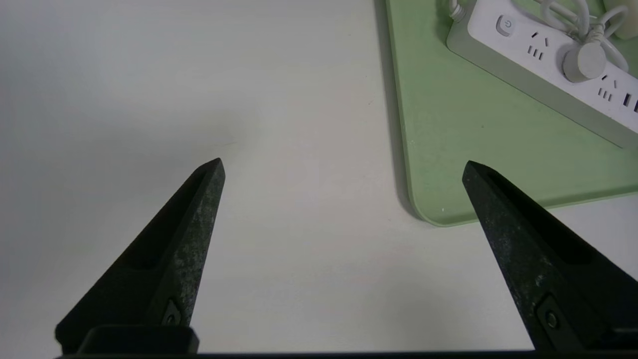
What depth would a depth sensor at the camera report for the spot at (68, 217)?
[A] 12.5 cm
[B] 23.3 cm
[B] 23.3 cm
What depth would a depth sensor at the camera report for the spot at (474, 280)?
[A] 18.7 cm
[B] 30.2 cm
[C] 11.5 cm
[B] 30.2 cm
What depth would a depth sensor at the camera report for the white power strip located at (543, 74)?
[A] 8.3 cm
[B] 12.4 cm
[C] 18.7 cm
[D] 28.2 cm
[D] 28.2 cm
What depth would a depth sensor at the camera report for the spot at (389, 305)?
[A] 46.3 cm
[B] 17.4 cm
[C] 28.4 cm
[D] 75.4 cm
[C] 28.4 cm
